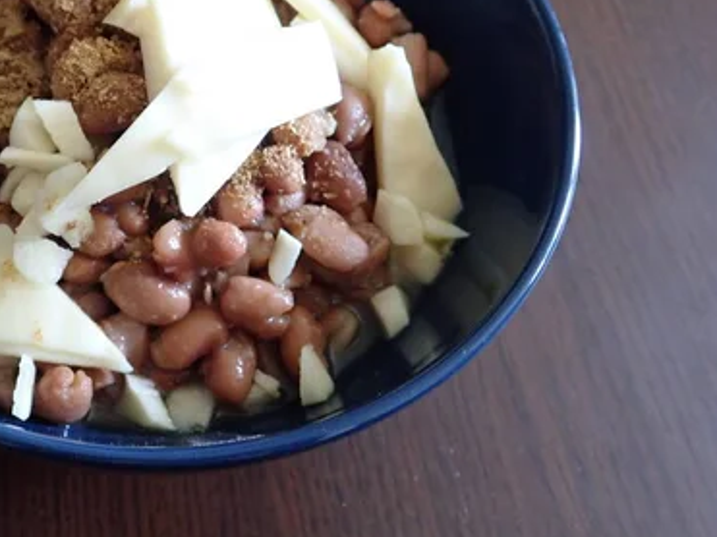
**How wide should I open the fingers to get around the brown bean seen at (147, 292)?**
The brown bean seen at (147, 292): about 1.0 centimeters.

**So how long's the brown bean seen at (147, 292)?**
Roughly 1.7 centimeters.

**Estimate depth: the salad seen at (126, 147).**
Its depth is about 28.7 centimeters.

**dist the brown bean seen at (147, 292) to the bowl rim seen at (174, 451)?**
3.5 centimeters

